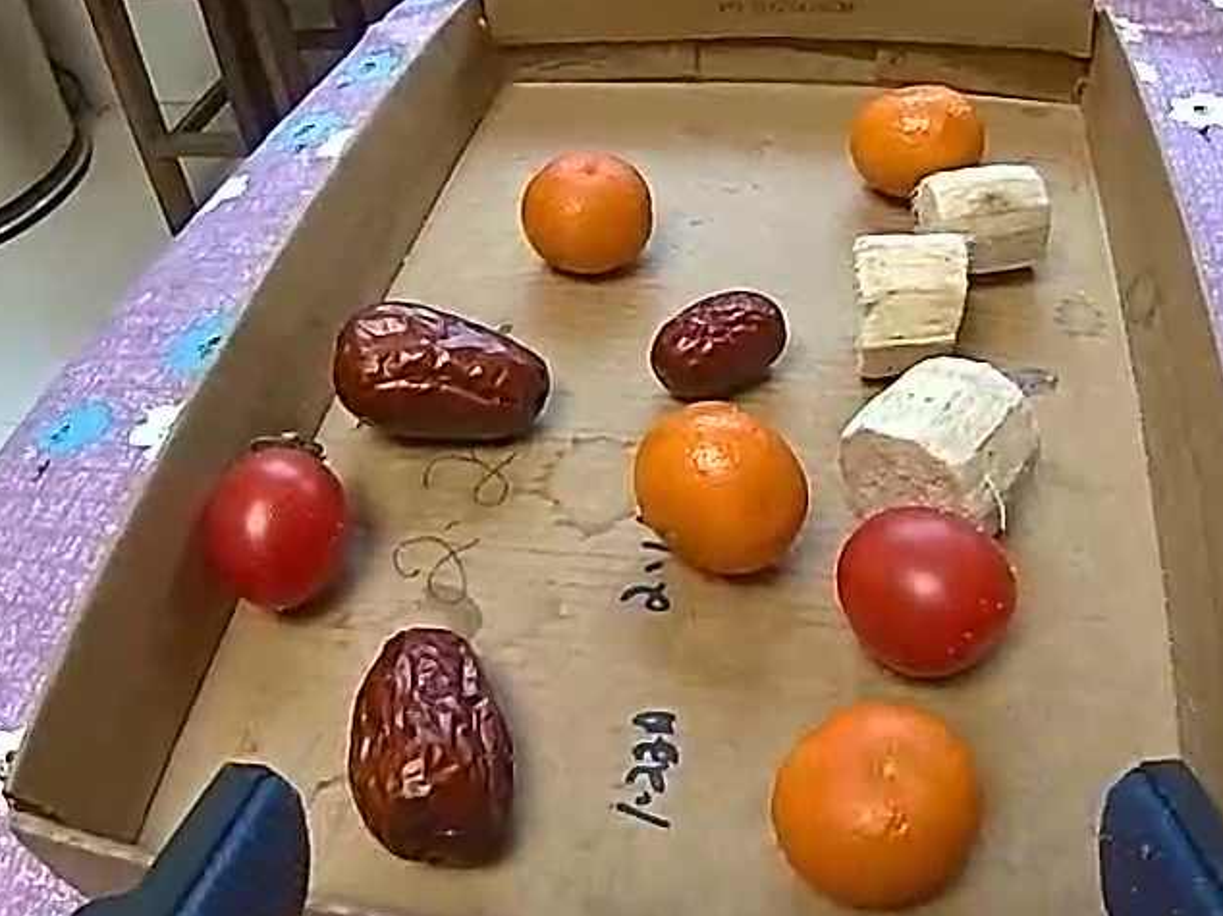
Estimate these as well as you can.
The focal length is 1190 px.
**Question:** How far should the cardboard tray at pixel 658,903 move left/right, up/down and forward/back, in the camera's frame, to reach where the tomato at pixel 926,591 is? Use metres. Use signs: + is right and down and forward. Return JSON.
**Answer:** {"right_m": 0.047, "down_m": -0.052, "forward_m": 0.014}

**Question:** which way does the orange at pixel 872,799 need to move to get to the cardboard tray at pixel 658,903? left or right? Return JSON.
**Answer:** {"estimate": "left"}

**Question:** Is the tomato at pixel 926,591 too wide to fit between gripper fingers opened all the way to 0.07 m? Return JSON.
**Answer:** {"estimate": false}

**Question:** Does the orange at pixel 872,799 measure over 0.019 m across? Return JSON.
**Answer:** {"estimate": true}

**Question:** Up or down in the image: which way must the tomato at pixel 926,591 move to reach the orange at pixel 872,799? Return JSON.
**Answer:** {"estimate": "down"}

